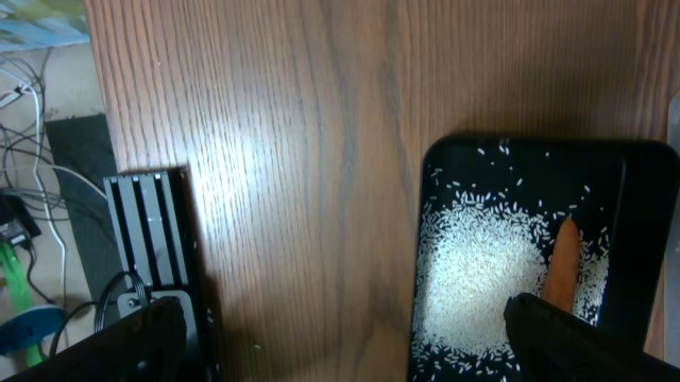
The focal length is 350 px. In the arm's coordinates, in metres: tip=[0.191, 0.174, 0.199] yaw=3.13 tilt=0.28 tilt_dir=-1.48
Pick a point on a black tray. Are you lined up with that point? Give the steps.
Black tray: at (638, 212)
Spot straight below the gripper: (348, 186)
Error right in the image ≈ 0.236 m
Error up in the image ≈ -0.014 m
Image right, in the arm's axes = (cos(yaw), sin(yaw)) = (cos(3.13), sin(3.13)) = (-1.000, 0.012)
Image up, in the arm's axes = (-sin(yaw), cos(yaw)) = (-0.012, -1.000)
Move = error right × image right + error up × image up = 0.236 × (-1.000, 0.012) + (-0.014) × (-0.012, -1.000) = (-0.236, 0.017) m
Goal = tip + move = (0.191, 0.174) + (-0.236, 0.017) = (-0.045, 0.191) m
Distance to move = √((-0.236)² + 0.017²) = 0.237 m
Lined up (within 0.02 m)? 0.237 ≥ 0.02, so no
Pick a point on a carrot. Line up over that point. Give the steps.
Carrot: at (561, 264)
Spot straight below the gripper: (348, 186)
Error right in the image ≈ 0.180 m
Error up in the image ≈ -0.061 m
Image right, in the arm's axes = (cos(yaw), sin(yaw)) = (cos(3.13), sin(3.13)) = (-1.000, 0.012)
Image up, in the arm's axes = (-sin(yaw), cos(yaw)) = (-0.012, -1.000)
Move = error right × image right + error up × image up = 0.180 × (-1.000, 0.012) + (-0.061) × (-0.012, -1.000) = (-0.179, 0.063) m
Goal = tip + move = (0.191, 0.174) + (-0.179, 0.063) = (0.012, 0.237) m
Distance to move = √((-0.179)² + 0.063²) = 0.190 m
Lined up to begin with (within 0.02 m)? 0.190 ≥ 0.02, so no
